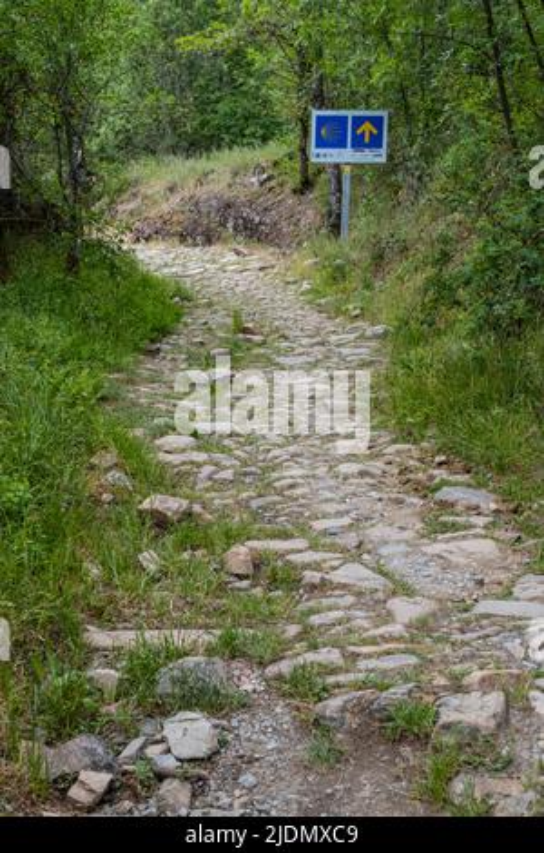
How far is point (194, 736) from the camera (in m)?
2.94
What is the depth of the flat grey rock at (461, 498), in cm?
499.6
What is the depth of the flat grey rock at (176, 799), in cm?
269.3
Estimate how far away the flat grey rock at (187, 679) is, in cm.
322.3
